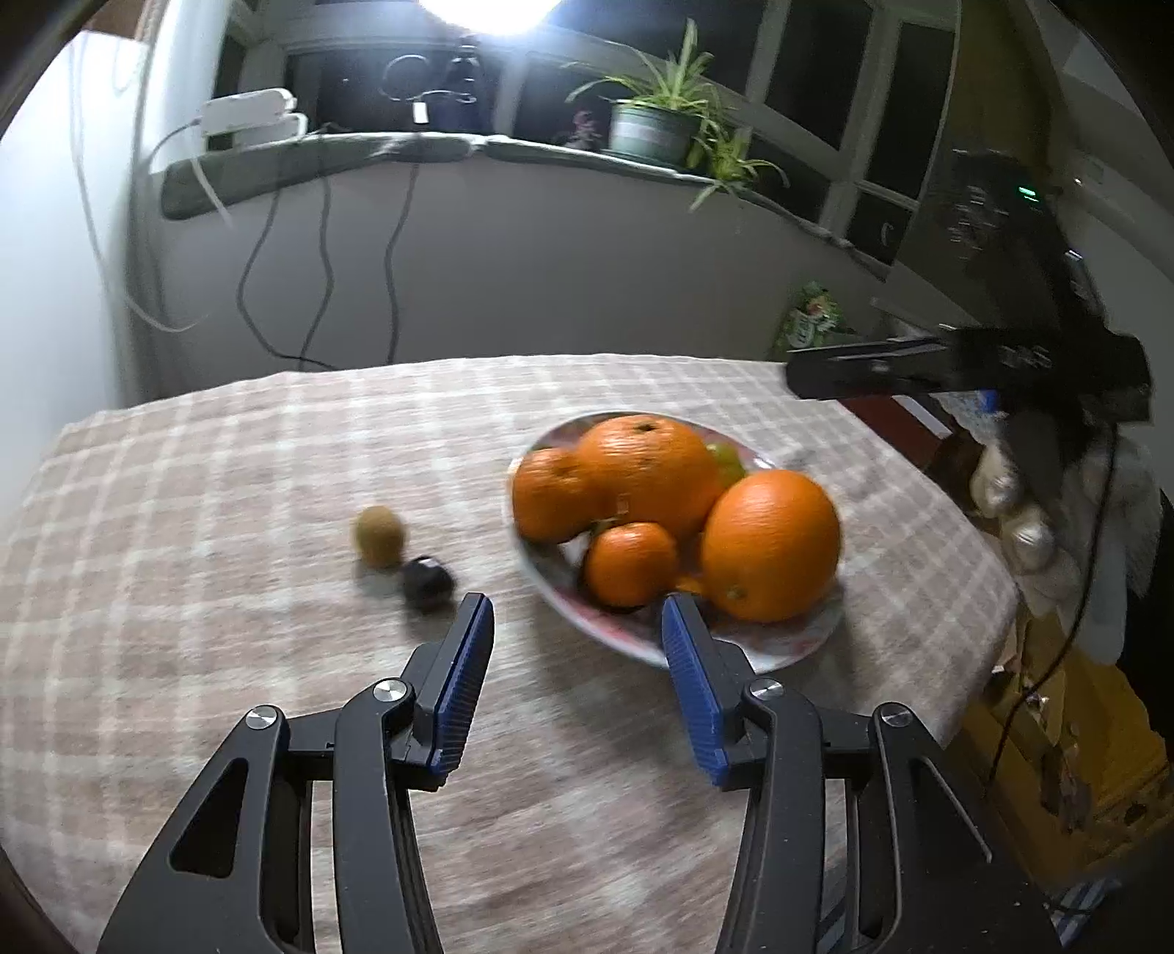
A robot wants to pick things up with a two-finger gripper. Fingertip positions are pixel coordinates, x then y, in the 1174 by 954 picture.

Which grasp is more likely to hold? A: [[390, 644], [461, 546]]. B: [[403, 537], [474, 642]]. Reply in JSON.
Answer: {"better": "A", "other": "blocked"}

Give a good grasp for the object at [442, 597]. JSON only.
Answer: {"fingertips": [[378, 594], [478, 584]]}

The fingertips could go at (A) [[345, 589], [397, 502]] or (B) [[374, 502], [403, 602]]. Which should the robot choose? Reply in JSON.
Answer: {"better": "A", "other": "blocked"}

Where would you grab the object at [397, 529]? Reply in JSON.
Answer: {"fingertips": [[335, 553], [429, 536]]}

